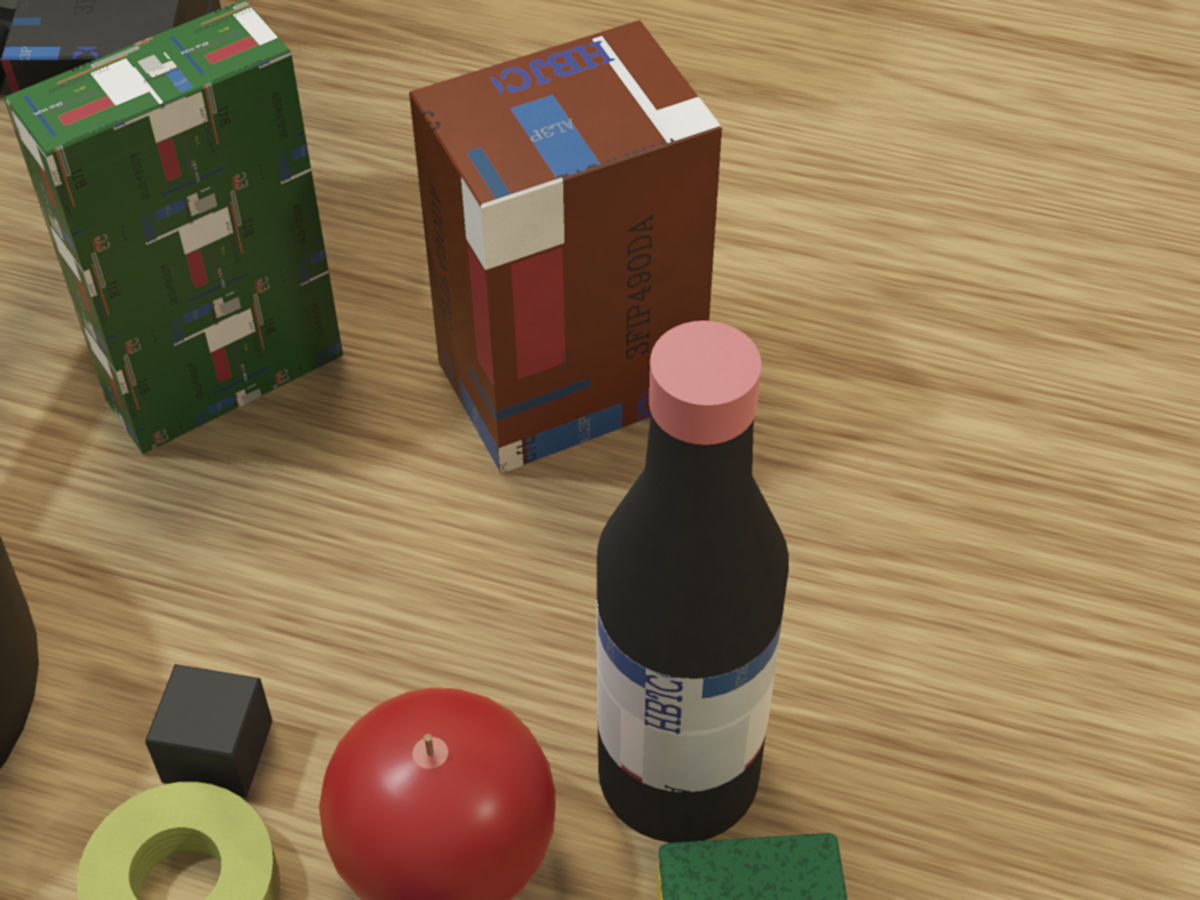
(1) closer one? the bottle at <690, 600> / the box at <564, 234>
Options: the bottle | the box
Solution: the bottle
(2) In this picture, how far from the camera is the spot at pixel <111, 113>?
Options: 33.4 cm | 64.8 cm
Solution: 64.8 cm
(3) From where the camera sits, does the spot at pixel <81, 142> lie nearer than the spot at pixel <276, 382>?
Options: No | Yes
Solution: Yes
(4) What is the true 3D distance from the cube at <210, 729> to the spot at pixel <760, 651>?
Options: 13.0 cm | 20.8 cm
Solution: 20.8 cm
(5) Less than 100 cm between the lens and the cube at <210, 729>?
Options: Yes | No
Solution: Yes
